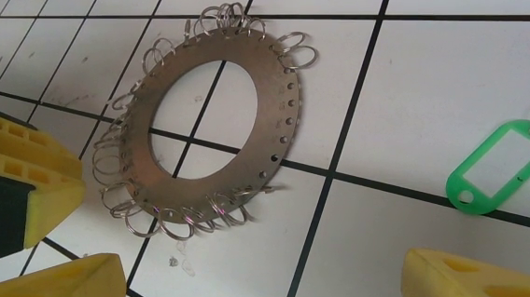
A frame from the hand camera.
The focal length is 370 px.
### From the viewpoint of someone facing the lens, which side is the white tiles @ (207, 123) on when compared to the green-tagged key @ (501, 165), left or right?
right

### Suppose a robot drags the green-tagged key @ (501, 165) a little to the left. Relative to the image, is that toward the centre or away from the centre?
toward the centre

### Considering only the green-tagged key @ (501, 165) and the white tiles @ (207, 123), is the white tiles @ (207, 123) in the foreground or the background?
the background

